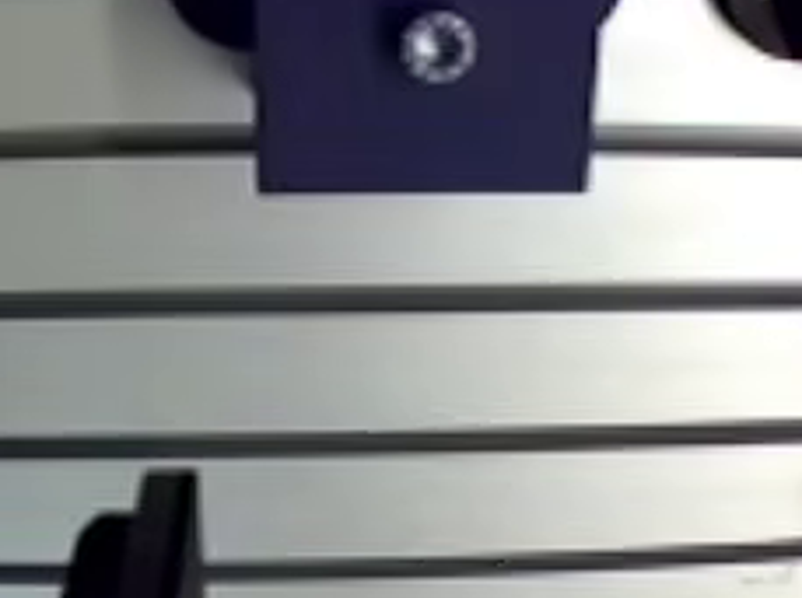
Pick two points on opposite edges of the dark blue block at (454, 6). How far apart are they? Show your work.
Physical size: about 7.5 cm
Edges: (257, 6), (607, 6)
Size in the image = 607 - 257 = 350 px
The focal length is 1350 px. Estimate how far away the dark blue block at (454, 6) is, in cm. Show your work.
Depth = focal length * physical size / size in the image = 1350 * 7.5 / 350 = 28.9 cm
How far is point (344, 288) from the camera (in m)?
0.392
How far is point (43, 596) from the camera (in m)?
0.441
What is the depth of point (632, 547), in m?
0.437
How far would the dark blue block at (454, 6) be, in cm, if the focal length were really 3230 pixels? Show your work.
Depth = focal length * physical size / size in the image = 3230 * 7.5 / 350 = 69.2 cm
